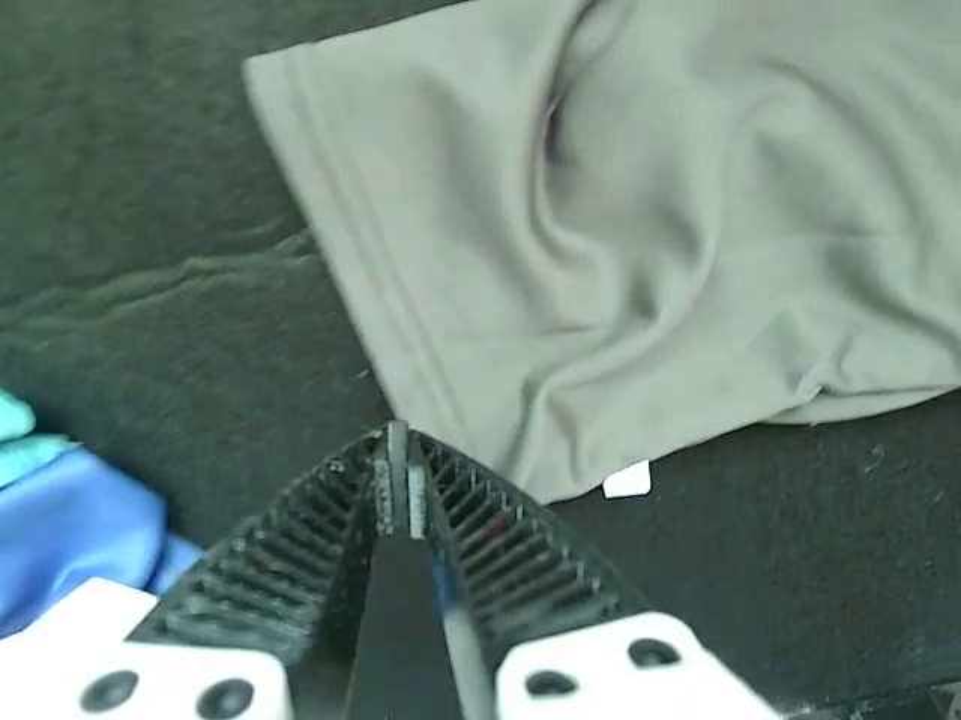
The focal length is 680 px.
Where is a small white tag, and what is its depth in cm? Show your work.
Location: (629, 482)
Edges: (602, 482), (651, 477)
Apparent size = sqrt((651 - 602)**2 + (482 - 477)**2) = 49 px
Actual size ~ 1.7 cm
Depth = focal length * actual size / apparent size = 680 * 1.7 / 49 = 23.6 cm
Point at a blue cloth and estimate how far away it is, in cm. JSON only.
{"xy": [60, 524], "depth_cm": 22.5}
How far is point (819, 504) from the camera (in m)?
0.241
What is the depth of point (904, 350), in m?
0.225
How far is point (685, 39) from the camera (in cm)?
19.6
